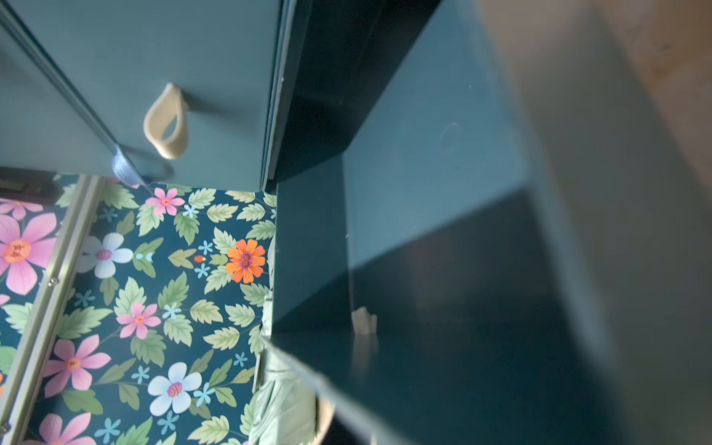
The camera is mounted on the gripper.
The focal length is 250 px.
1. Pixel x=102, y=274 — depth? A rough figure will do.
approximately 51 centimetres
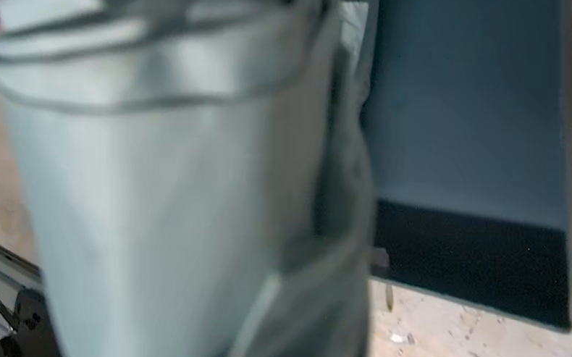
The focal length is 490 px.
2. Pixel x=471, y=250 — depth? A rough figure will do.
approximately 31 centimetres
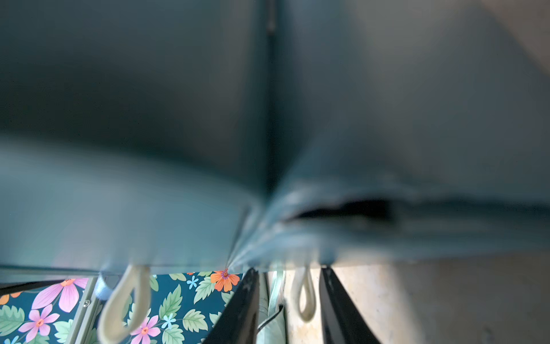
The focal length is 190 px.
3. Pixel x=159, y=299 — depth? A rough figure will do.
approximately 53 centimetres
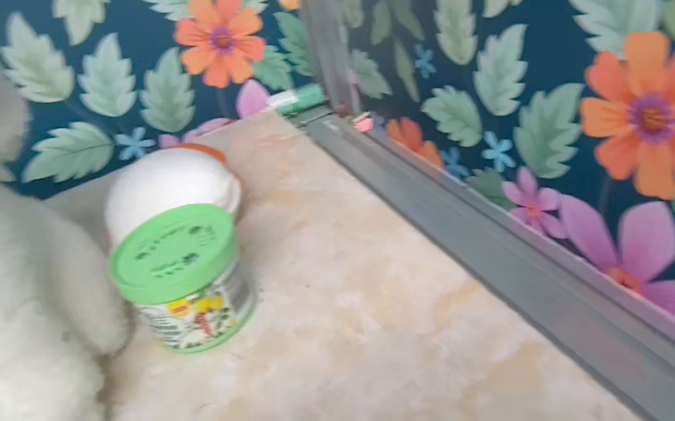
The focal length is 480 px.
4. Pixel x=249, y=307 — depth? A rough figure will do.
approximately 29 centimetres
